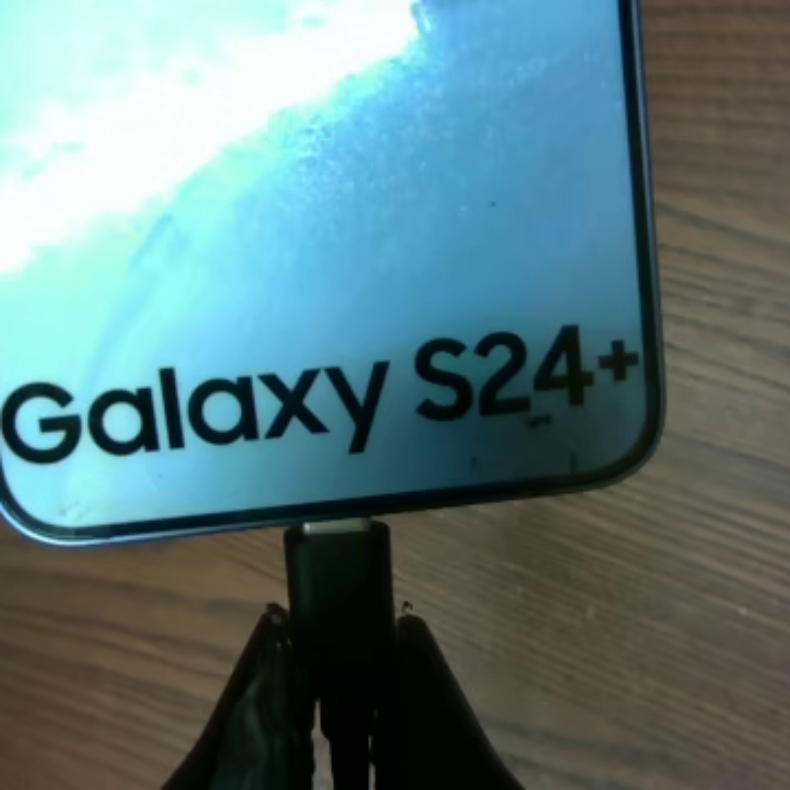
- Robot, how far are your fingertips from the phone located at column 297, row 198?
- 5.9 centimeters
